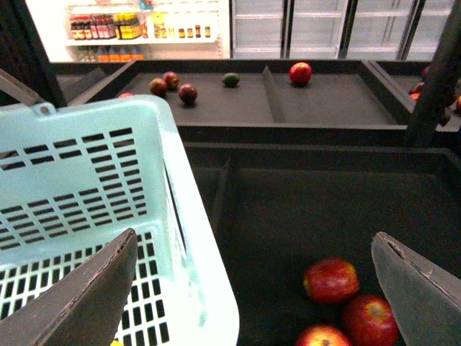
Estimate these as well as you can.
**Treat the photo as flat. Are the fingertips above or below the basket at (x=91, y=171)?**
below

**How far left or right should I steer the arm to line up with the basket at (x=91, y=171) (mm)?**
173 millimetres to the left

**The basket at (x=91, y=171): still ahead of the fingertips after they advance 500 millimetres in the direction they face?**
no

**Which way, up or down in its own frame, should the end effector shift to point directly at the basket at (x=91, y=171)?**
down

